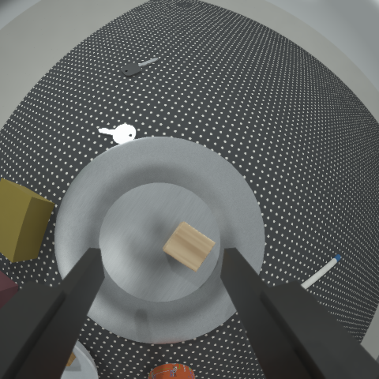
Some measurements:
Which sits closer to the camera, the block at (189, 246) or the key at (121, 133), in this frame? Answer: The block
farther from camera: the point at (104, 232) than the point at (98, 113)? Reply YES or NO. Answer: NO
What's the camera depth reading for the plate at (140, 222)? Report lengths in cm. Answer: 16.4 cm
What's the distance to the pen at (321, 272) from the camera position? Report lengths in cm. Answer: 18.1 cm
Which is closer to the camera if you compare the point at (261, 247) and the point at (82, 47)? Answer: The point at (261, 247)
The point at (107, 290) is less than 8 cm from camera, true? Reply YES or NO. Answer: NO
